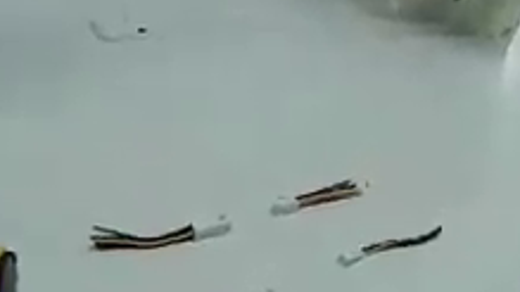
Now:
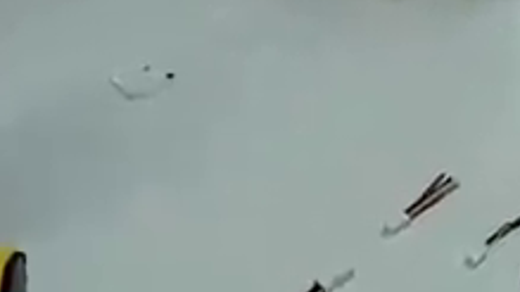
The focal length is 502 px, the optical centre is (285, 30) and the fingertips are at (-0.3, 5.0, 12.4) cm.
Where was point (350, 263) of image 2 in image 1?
[229, 219]
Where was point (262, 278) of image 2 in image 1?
[146, 208]
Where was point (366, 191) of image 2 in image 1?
[272, 171]
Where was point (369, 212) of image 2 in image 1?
[266, 188]
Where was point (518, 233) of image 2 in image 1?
[402, 252]
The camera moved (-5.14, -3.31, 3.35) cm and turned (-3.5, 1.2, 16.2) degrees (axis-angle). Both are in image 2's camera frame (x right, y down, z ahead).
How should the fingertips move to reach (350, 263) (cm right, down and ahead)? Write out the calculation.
Match in image 1: (229, 219)
Lens distortion: noticeable, but triangulation still works here
Without the rotation = (229, 219) rotated by (3.5, -1.2, -16.2) degrees = (269, 195)
Disparity in x = 269 - 350 = -81 px
Pixels from centre = 269 - 285 = -16 px
Depth = (focal length * move right - pixels from centre * move ahead) / disparity = (502 * (-5.14) - (-16) * 3.35) / (-81) = (-2580.28 - (-53.6)) / (-81) = -2526.68 / (-81) = 31.2 cm
Right of the camera ≈ 4.4 cm
Down from the camera ≈ 15.8 cm
Offset = (right, down, depth) - fingertips = (4.4, 15.8, 31.2) - (-0.3, 5.0, 12.4) = (4.7, 10.8, 18.8) cm
Would the fingertips close on that exact spot? no
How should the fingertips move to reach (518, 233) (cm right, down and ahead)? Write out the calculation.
Match in image 1: (402, 252)
Lens distortion: too large to triangulate
Depth ≈ 30.9 cm
Right of the camera ≈ 16.7 cm
Down from the camera ≈ 14.6 cm
Offset = (right, down, depth) - fingertips = (16.7, 14.6, 30.9) - (-0.3, 5.0, 12.4) = (17.0, 9.6, 18.5) cm
Would the fingertips close on that exact spot? no
